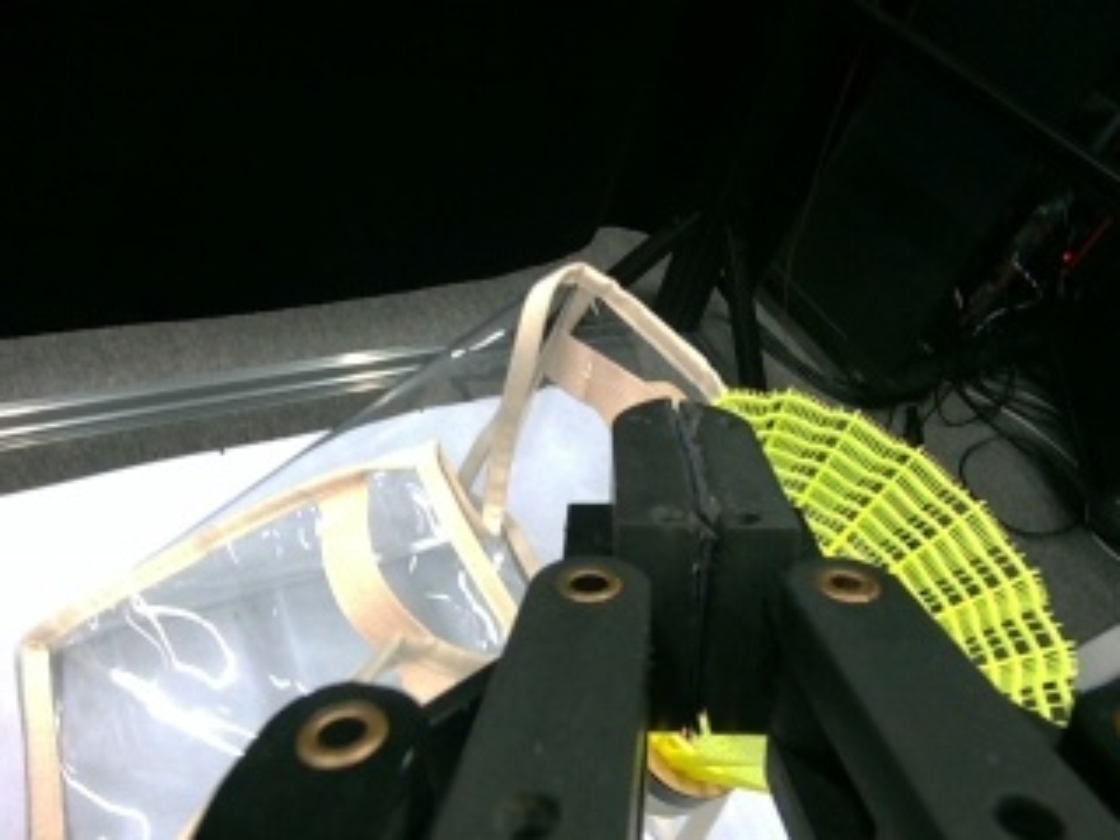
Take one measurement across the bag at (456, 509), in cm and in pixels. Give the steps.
True size ~ 33.3 cm
Endpoints: (33, 801), (691, 349)
Size in the image = sqrt((691 - 33)**2 + (801 - 349)**2) = 798 px
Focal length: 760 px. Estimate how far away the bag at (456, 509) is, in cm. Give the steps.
Distance from the camera = focal length * true size / size in the image = 760 * 33.3 / 798 = 31.7 cm
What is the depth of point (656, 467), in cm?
9.4
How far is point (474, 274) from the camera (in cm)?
144.6
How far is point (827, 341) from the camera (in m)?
1.708
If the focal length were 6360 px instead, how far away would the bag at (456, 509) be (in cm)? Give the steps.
Distance from the camera = focal length * true size / size in the image = 6360 * 33.3 / 798 = 265.4 cm
